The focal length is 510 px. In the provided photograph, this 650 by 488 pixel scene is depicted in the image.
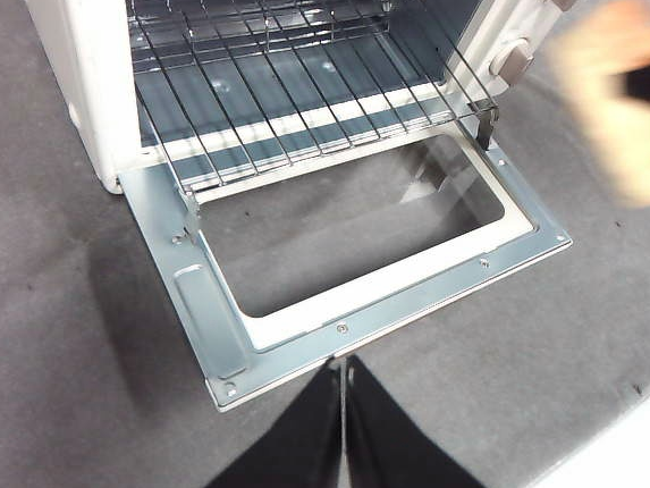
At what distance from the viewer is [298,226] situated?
39.1cm

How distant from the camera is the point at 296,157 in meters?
0.375

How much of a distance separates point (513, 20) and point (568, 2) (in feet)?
0.129

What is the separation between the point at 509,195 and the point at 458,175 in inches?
2.55

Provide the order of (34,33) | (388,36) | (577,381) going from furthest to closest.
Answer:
(388,36), (34,33), (577,381)

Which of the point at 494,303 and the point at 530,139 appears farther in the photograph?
the point at 530,139

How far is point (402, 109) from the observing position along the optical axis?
0.430 meters

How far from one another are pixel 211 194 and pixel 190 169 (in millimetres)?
27

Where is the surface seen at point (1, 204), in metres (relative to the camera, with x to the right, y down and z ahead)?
(-0.210, -0.025, 0.345)

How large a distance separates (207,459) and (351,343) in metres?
0.105

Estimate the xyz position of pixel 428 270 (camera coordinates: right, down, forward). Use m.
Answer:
(0.070, 0.018, 0.348)

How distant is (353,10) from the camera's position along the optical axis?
18.78 inches

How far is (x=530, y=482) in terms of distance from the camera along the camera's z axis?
1.096 ft

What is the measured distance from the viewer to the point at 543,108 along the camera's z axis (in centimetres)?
53.7

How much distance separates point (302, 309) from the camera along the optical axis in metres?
0.314

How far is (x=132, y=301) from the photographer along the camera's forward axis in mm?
333

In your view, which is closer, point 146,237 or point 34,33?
point 146,237

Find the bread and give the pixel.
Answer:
[631, 101]
